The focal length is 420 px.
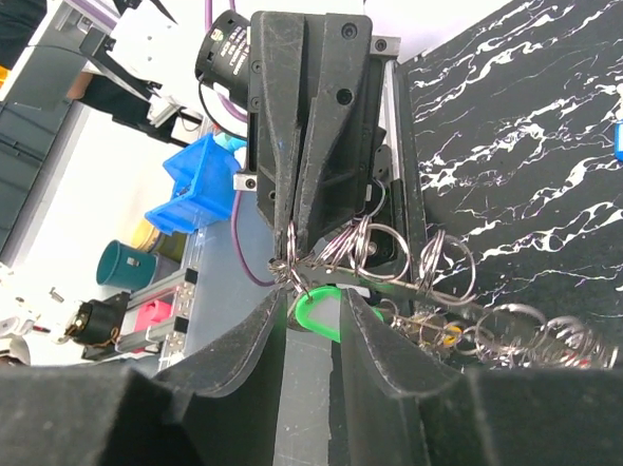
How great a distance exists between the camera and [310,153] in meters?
0.179

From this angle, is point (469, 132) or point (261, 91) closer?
point (261, 91)

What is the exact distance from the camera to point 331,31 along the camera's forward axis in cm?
19.6

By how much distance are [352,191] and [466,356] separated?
28.3 centimetres

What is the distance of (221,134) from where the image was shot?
1.025 m

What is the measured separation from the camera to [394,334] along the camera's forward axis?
9.7 centimetres

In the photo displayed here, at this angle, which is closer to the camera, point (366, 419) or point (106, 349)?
point (366, 419)

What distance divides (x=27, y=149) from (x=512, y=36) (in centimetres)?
234.3

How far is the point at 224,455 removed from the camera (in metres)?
0.060

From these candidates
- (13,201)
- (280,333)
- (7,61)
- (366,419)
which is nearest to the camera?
(366,419)

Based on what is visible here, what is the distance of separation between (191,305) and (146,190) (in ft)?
6.272

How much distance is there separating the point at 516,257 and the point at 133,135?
102.26 inches

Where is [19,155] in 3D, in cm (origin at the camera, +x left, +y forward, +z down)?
(147.3, 209.6, -39.1)

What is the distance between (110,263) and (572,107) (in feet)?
7.260

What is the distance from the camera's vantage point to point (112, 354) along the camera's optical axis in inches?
39.59

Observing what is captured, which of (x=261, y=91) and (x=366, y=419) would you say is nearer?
(x=366, y=419)

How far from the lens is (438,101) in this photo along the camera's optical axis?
604mm

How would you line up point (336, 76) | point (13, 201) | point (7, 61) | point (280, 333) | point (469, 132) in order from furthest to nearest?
point (13, 201) > point (7, 61) > point (469, 132) > point (336, 76) > point (280, 333)

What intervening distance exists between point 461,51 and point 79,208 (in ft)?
7.286

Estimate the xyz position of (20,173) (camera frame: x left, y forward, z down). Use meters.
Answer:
(1.459, 2.081, -0.299)

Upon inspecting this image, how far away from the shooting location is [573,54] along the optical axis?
48.1 centimetres

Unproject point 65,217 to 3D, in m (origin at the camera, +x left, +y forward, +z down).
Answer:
(1.299, 2.194, -0.081)

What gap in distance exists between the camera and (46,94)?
914 mm
